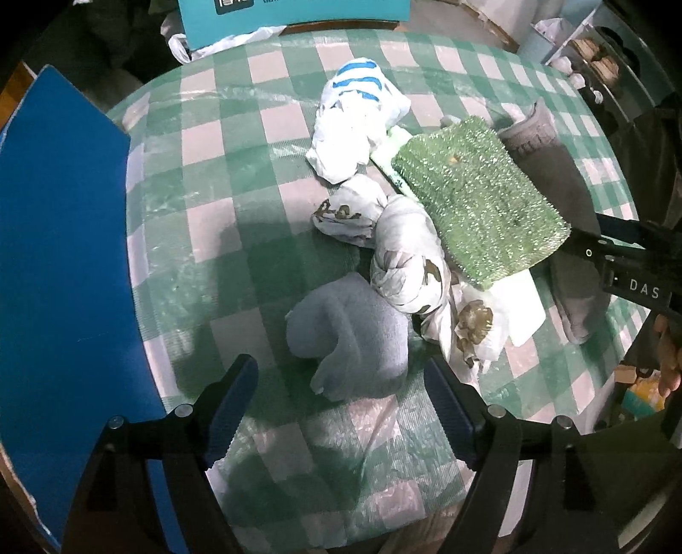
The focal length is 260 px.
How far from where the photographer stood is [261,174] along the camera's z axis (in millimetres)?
150

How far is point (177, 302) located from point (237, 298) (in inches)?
1.48

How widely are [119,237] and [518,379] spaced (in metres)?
0.290

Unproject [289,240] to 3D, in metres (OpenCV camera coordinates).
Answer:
(-0.029, -0.027, 0.149)

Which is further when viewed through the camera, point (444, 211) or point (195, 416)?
point (444, 211)

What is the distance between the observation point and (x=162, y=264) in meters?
0.130

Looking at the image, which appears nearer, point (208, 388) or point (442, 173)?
point (208, 388)

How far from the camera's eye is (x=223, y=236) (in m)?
0.141

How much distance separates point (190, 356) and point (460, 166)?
0.190 m

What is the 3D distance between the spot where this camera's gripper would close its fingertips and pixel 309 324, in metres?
0.023

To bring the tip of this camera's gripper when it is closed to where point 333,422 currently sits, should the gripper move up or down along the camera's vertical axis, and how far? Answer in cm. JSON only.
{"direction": "down", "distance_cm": 4.4}

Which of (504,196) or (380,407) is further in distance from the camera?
(380,407)

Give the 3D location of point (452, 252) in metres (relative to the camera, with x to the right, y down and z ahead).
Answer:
(0.058, -0.018, 0.125)

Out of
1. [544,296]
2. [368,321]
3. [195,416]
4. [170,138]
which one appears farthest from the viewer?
[544,296]

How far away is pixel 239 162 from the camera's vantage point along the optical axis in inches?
5.81

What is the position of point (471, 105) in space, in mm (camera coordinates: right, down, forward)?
(125, -171, 179)

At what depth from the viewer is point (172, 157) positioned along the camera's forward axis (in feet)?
0.449

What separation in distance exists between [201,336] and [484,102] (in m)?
0.309

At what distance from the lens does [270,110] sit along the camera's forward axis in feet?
0.507

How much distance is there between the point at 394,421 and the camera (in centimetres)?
14.1

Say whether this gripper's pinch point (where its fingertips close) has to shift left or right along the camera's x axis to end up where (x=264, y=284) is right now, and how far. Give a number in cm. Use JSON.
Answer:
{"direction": "left", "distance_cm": 4.2}

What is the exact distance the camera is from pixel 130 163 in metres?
0.130

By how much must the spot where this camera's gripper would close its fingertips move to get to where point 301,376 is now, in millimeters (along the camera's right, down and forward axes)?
(-21, 16, 9)

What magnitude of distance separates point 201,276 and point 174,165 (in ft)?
0.272

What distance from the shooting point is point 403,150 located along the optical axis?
0.149m

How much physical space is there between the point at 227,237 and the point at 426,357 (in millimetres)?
139

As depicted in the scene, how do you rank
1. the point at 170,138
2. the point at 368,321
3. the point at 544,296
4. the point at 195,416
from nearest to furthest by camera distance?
the point at 195,416, the point at 368,321, the point at 170,138, the point at 544,296
